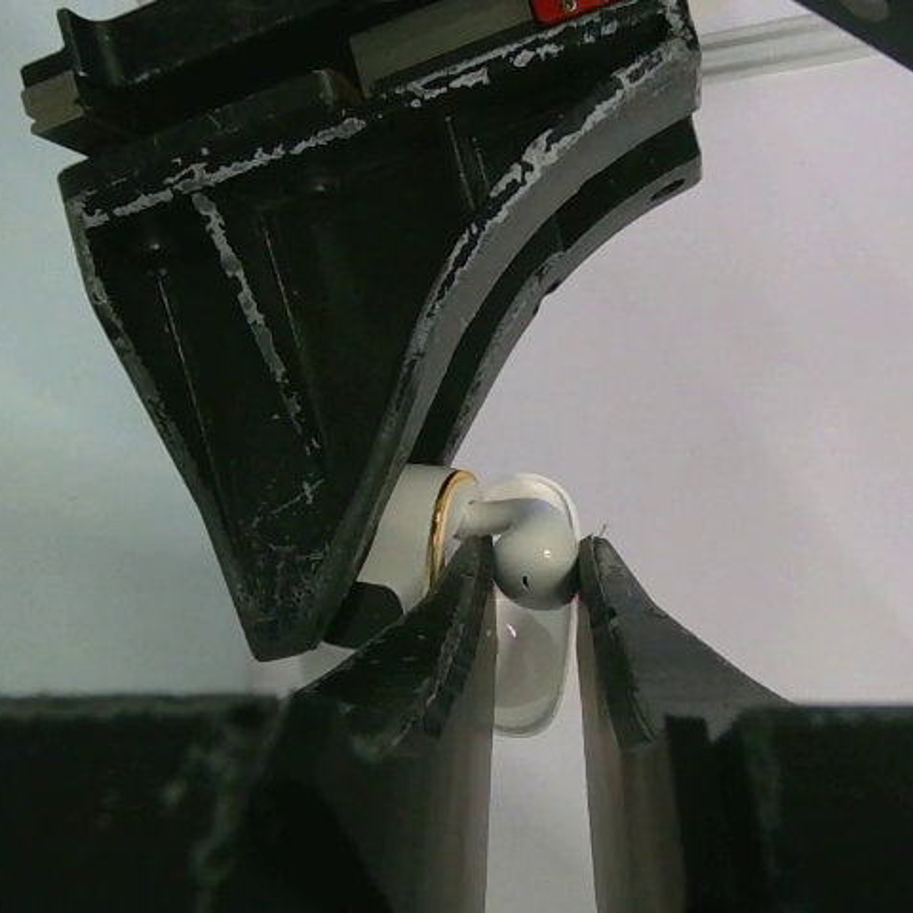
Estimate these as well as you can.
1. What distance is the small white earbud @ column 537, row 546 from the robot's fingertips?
0.5 in.
